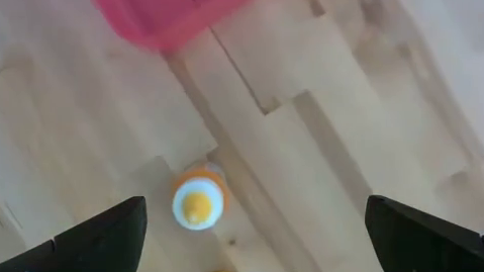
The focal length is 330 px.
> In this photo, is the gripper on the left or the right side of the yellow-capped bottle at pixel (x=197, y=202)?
right
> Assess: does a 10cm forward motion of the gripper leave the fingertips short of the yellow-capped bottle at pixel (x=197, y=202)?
No.
